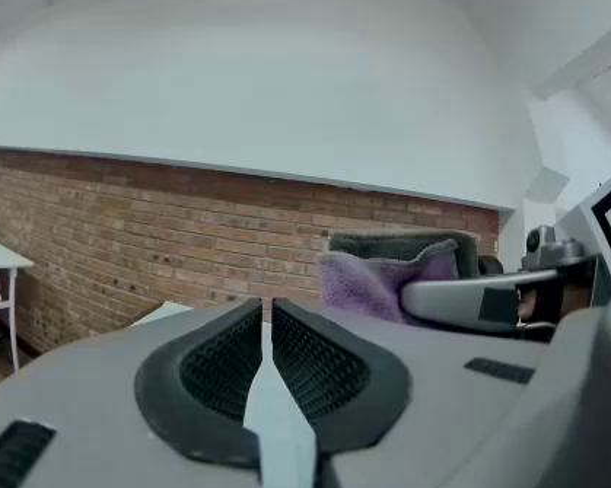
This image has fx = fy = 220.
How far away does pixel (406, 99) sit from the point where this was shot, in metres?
0.934 metres

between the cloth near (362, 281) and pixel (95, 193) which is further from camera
pixel (95, 193)

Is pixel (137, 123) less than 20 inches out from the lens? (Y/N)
N

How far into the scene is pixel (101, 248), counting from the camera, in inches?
33.7 inches

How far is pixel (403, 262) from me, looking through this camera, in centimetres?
16.0 centimetres

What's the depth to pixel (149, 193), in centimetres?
89.4 centimetres

